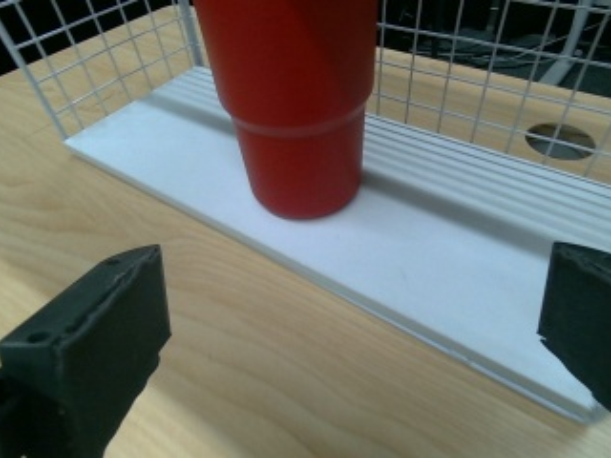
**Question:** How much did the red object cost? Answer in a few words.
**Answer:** Can't tell from the photo.

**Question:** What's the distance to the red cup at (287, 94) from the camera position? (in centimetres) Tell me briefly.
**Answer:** Looks like 20 cm.

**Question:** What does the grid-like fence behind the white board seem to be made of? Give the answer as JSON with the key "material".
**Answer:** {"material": "metal wire"}

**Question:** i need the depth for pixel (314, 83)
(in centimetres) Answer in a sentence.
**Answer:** Its depth is about 20 cm.

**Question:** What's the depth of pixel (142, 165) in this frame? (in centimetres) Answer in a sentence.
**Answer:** It's about 34 cm away.

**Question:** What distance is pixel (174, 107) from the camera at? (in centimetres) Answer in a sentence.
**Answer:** It's roughly 40 cm from the lens.

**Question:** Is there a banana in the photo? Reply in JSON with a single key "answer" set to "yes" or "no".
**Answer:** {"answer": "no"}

